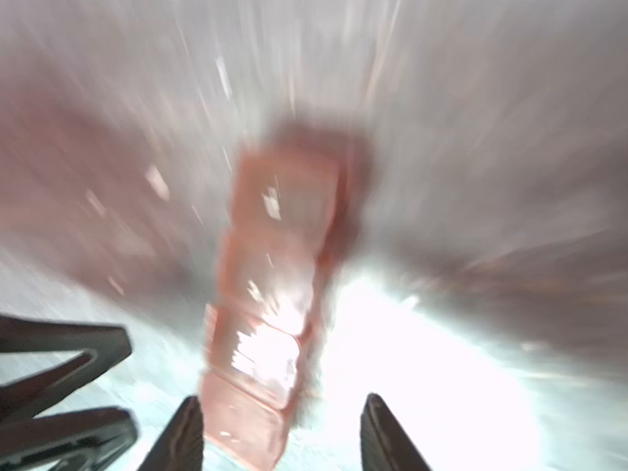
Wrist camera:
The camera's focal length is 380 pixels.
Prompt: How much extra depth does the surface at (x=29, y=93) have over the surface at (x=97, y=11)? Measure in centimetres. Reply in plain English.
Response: My estimate is 3.2 centimeters.

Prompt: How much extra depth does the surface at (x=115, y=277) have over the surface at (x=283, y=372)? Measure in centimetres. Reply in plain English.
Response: My estimate is 6.4 centimeters.

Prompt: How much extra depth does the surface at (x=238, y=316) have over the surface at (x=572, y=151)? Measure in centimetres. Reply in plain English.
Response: My estimate is 2.8 centimeters.

